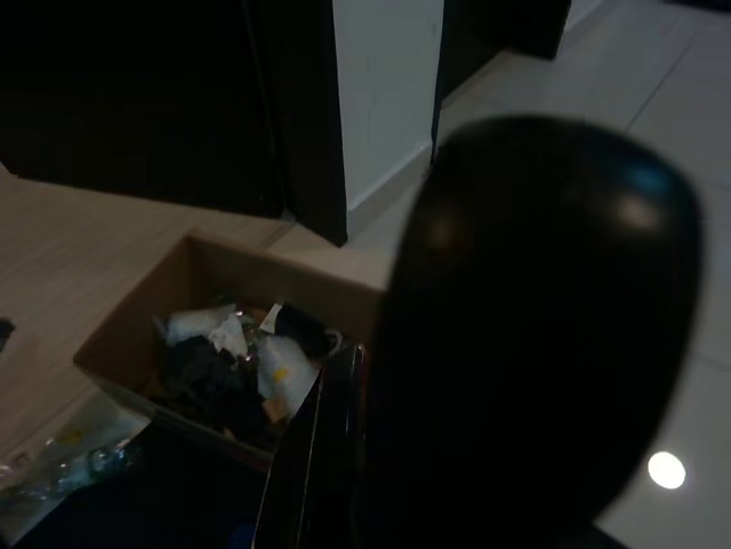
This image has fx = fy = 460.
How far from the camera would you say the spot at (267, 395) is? 0.676 m.
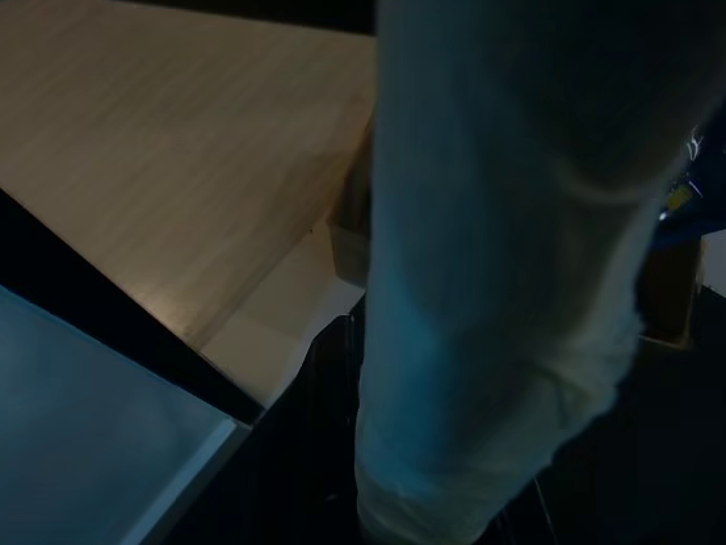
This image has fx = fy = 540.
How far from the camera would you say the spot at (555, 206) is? 0.045 m.
